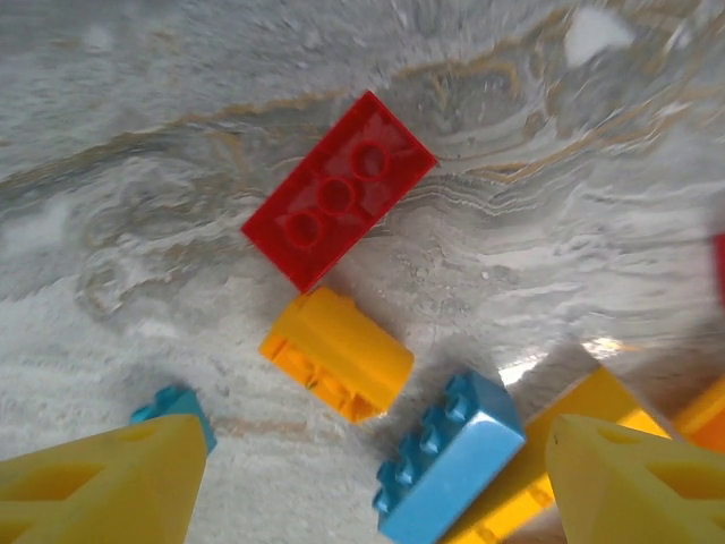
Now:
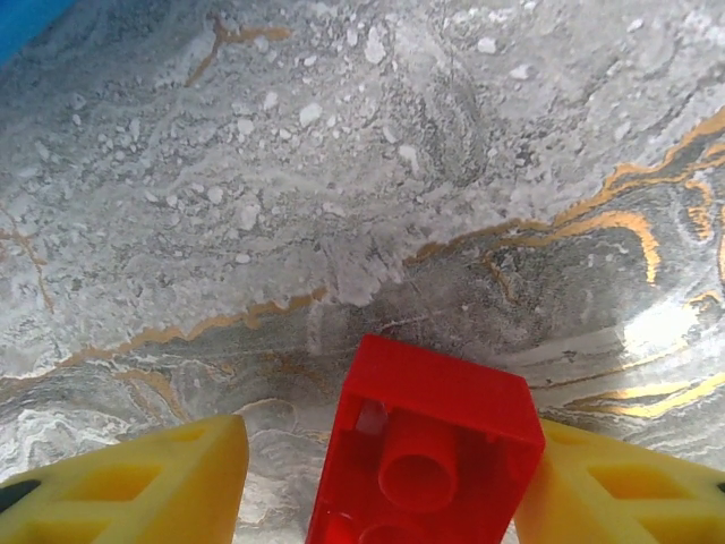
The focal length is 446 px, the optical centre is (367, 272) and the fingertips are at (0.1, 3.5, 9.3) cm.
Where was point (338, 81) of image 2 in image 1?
out of view
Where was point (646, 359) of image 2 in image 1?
[509, 146]
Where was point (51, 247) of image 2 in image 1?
[186, 45]
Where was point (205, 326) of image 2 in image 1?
[270, 105]
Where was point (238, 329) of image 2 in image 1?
[290, 109]
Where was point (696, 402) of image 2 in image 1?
[531, 175]
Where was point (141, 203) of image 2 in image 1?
[250, 24]
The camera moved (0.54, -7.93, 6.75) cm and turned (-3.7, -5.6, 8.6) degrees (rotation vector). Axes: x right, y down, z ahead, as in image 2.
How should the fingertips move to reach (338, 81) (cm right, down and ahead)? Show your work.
In image 1: out of view, so can't triangulate
Depth: about 7.7 cm
Right of the camera = (x - centre x) * depth / focal length = (338 - 367) * 7.7 / 446 = -0.5 cm
Down from the camera = (y - centre y) * depth / focal length = (81 - 272) * 7.7 / 446 = -3.3 cm
Offset = (right, down, depth) - fingertips = (-0.5, -3.3, 7.7) - (0.1, 3.5, 9.3) = (-0.6, -6.8, -1.6) cm
Between the fingers? no
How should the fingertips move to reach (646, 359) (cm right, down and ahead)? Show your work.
In image 1: (509, 146)
Lens distortion: small
Corrected for the turn = (509, 146) rotated by (3.7, 5.6, -8.6) degrees = (538, 85)
Disparity in y = 85 - 359 = -274 px
Pixels from centre = 85 - 272 = -187 px
Depth = (focal length * move down - pixels from centre * move ahead) / disparity = (446 * (-7.93) - (-187) * 6.75) / (-274) = (-3536.78 - (-1262.25)) / (-274) = -2274.53 / (-274) = 8.3 cm
Right of the camera = (x - centre x) * depth / focal length = (646 - 367) * 8.3 / 446 = 5.2 cm
Down from the camera = (y - centre y) * depth / focal length = (359 - 272) * 8.3 / 446 = 1.6 cm
Offset = (right, down, depth) - fingertips = (5.2, 1.6, 8.3) - (0.1, 3.5, 9.3) = (5.1, -1.9, -1.0) cm
Between the fingers? no
